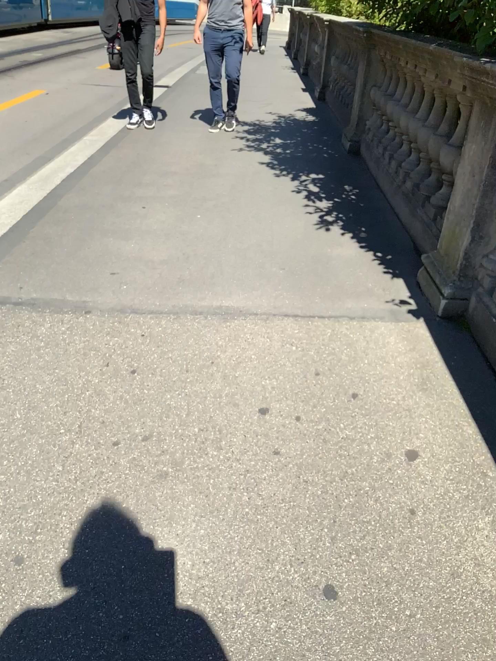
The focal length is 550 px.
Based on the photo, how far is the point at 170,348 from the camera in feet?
7.47

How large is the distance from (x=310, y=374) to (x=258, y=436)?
16.7 inches

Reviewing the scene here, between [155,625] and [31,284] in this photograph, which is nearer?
[155,625]

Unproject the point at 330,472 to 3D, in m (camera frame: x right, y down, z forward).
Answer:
(0.25, 0.44, 1.70)

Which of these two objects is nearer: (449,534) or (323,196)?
(449,534)

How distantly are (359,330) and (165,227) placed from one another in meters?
1.58

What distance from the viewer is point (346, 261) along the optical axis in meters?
3.11

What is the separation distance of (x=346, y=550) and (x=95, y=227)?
2638 millimetres

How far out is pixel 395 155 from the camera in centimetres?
400

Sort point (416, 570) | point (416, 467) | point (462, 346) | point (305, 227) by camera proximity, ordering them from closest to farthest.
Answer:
1. point (416, 570)
2. point (416, 467)
3. point (462, 346)
4. point (305, 227)

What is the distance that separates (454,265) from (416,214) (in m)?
0.94

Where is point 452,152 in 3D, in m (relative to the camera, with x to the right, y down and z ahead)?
(1.13, -0.99, 3.08)

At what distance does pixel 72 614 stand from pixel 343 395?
3.81ft

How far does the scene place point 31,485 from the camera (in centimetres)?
161

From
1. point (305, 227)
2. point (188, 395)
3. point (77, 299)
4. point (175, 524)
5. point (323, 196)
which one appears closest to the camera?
point (175, 524)

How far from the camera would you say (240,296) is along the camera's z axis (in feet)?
8.76

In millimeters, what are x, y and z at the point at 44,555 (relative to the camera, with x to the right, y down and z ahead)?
(-527, 582, 1416)

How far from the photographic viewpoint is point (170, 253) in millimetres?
3117

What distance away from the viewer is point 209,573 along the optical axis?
1.38m

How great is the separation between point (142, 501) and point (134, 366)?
683mm

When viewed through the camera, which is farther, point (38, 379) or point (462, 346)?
point (462, 346)

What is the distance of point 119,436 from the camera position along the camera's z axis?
1.81 meters

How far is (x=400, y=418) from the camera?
76.3 inches
